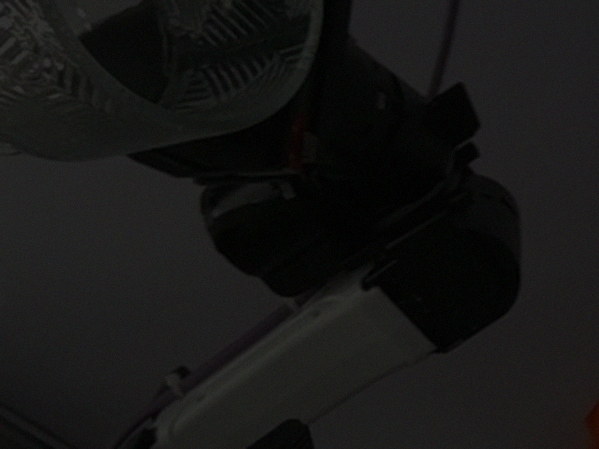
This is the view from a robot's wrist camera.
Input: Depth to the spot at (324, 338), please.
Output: ~45.3 cm
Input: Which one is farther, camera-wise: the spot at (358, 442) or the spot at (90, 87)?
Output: The spot at (358, 442)
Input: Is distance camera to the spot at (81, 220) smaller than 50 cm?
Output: No
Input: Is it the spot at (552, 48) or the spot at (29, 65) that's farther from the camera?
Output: The spot at (552, 48)
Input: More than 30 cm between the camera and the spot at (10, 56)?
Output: No
